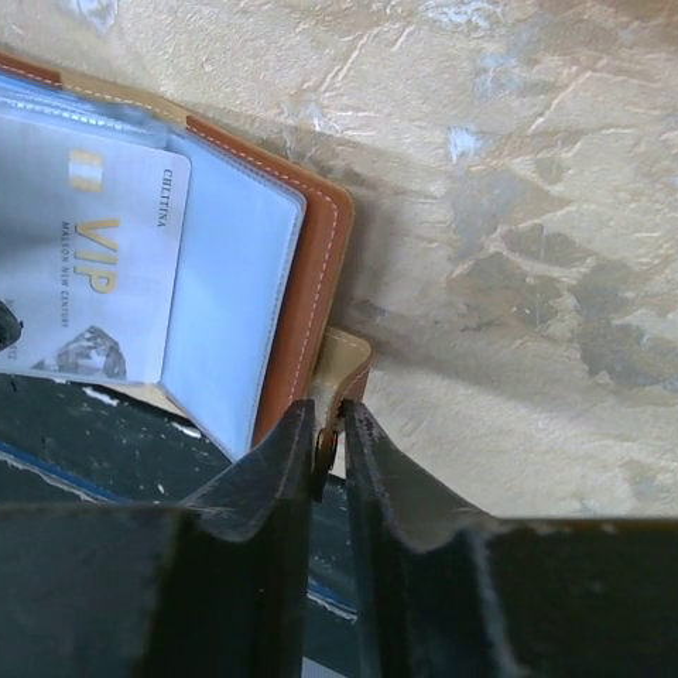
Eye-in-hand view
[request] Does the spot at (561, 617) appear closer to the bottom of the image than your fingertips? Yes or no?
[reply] yes
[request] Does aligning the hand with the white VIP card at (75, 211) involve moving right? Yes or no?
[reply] no
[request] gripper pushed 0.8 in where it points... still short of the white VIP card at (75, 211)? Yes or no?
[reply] yes
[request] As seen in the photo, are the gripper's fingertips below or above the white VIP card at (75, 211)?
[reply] below
